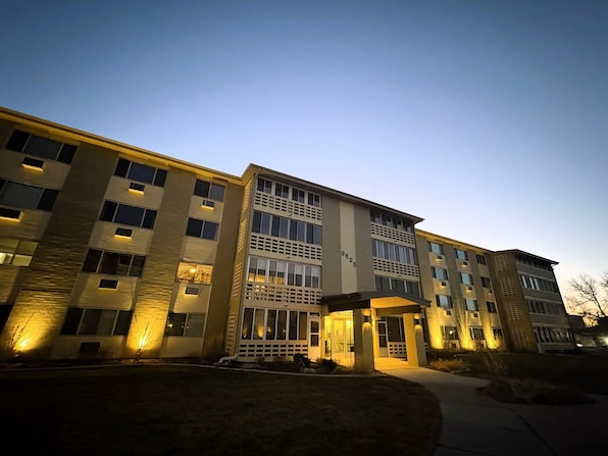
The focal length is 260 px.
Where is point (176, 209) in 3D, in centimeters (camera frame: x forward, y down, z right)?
(1891, -127, -900)

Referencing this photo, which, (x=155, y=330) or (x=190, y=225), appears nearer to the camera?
(x=155, y=330)

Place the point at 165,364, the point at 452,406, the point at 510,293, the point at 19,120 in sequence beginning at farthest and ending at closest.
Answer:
the point at 510,293 > the point at 19,120 > the point at 165,364 > the point at 452,406

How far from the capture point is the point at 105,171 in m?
17.7

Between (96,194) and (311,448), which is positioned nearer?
(311,448)

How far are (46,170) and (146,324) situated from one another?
11.1 meters

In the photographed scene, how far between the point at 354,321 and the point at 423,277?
15.4 meters

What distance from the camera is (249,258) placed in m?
18.0

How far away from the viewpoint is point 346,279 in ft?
69.1

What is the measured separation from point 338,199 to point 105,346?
1923cm

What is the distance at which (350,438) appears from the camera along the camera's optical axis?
4.87 meters

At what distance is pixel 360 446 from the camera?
4.51m

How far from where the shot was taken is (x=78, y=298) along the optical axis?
1477 cm

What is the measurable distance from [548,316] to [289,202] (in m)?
38.0

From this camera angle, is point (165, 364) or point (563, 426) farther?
point (165, 364)

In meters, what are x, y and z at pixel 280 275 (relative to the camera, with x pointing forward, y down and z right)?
(18.60, 3.43, -1.67)

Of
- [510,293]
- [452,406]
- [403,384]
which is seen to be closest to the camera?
[452,406]

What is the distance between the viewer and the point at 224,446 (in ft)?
14.1

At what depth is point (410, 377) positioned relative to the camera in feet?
42.1

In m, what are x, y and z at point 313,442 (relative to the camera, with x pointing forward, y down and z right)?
(4.61, 3.84, 0.18)

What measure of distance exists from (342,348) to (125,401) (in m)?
16.4

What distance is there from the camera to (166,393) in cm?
778

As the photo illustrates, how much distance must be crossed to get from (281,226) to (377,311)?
9.99 meters
